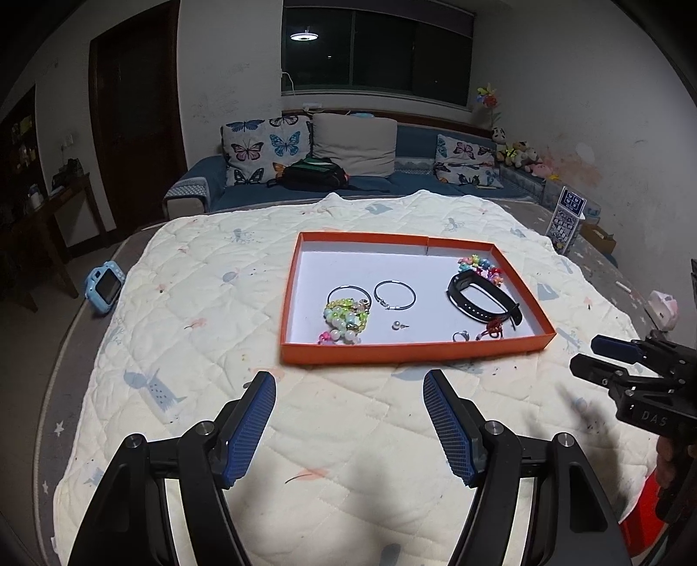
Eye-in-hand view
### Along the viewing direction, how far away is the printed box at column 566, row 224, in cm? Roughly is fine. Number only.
40

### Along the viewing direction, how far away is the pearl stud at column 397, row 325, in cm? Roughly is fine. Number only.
28

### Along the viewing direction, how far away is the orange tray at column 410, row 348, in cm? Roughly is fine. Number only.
23

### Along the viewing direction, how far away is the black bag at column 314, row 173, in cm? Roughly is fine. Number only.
142

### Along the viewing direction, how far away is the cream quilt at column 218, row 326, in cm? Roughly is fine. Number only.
27

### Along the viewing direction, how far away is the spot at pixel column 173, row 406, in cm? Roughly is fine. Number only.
19

